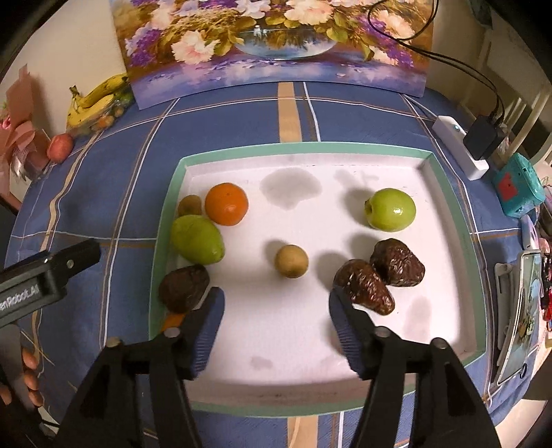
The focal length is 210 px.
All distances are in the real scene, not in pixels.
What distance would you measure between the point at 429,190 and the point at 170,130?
36.1cm

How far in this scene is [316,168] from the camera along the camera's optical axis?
214mm

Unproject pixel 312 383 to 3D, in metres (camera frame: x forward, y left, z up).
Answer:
(0.136, -0.029, -0.116)

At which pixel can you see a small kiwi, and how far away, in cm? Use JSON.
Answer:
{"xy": [291, 261], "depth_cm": 15.8}

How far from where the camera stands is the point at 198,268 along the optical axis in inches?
6.29

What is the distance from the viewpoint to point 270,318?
159mm

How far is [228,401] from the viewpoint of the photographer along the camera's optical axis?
0.128 meters

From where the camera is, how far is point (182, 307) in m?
0.146

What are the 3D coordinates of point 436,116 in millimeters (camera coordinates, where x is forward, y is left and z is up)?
(243, -281, 208)

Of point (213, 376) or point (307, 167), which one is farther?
point (307, 167)

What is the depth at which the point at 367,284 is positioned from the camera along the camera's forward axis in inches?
5.34

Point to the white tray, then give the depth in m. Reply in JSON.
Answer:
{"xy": [445, 193], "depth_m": 0.176}

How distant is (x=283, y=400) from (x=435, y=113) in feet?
1.623

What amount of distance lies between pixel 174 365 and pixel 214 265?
125 millimetres

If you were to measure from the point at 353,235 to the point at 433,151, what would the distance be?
0.206 meters

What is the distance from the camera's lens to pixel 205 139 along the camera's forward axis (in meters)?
0.242

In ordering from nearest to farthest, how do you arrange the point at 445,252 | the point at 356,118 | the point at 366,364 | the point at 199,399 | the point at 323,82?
the point at 366,364 → the point at 199,399 → the point at 445,252 → the point at 356,118 → the point at 323,82

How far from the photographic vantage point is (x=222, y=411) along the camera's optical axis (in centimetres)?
10.8

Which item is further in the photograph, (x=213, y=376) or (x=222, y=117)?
(x=222, y=117)
